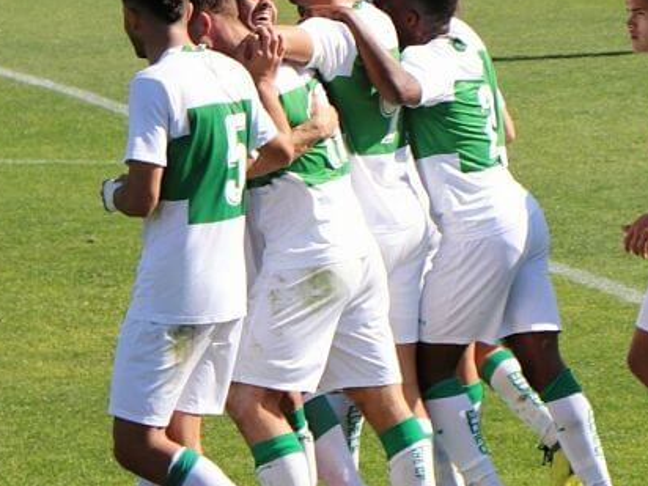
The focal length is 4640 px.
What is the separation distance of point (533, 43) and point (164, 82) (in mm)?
29386

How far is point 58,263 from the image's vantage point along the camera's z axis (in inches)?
975

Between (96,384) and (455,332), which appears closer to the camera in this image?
(455,332)

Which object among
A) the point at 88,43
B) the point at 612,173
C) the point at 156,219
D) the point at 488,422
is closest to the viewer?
the point at 156,219

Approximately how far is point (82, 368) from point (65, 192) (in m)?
8.54

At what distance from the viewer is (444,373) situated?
1539 centimetres

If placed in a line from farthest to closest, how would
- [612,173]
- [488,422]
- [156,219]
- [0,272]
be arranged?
1. [612,173]
2. [0,272]
3. [488,422]
4. [156,219]

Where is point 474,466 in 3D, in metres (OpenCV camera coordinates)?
(0.49, 0.73, 15.22)

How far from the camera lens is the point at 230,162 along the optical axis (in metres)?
13.4

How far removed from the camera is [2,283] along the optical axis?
23.8 meters

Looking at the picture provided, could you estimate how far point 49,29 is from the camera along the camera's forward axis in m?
46.9

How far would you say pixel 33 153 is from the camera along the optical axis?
3171cm

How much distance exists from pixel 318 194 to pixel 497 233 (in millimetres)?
1167

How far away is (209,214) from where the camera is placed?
13.4 m

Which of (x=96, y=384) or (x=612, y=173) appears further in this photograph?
(x=612, y=173)

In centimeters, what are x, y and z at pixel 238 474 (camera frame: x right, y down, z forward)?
(-31, 85, 1701)

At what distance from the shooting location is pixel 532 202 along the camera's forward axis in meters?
16.0

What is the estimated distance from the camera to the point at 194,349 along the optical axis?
44.2 ft

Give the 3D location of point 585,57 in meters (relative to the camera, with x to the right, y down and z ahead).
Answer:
(2.26, -1.60, 40.03)

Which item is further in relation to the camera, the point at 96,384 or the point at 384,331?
the point at 96,384

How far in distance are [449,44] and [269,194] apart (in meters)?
1.31

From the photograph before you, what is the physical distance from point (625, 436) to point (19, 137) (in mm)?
15854

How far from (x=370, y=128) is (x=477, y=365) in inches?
70.9
